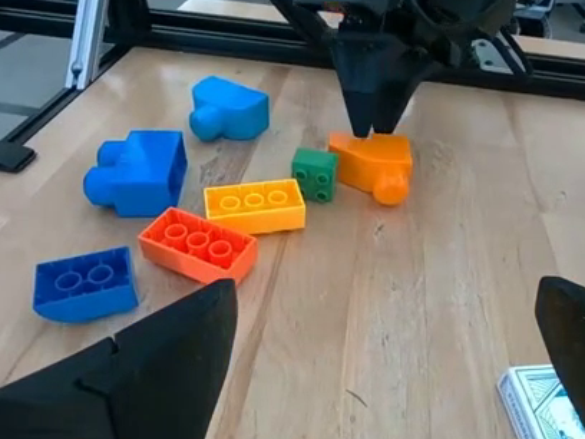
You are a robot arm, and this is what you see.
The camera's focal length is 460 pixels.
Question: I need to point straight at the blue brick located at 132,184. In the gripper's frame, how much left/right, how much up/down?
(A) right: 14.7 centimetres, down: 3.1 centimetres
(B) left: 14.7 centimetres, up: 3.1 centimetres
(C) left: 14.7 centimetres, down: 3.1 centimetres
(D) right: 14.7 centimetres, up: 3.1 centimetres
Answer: (C)

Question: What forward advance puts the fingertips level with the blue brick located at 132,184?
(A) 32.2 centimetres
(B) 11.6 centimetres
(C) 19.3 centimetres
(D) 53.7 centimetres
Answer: (C)

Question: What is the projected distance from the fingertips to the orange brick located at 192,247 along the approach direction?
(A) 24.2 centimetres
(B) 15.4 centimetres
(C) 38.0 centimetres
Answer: (B)

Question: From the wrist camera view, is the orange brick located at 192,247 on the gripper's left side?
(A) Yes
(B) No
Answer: (A)

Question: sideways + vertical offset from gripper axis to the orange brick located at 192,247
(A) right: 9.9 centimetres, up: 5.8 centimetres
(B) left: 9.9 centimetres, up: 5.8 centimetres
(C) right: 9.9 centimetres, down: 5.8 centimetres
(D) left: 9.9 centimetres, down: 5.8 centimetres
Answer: (D)

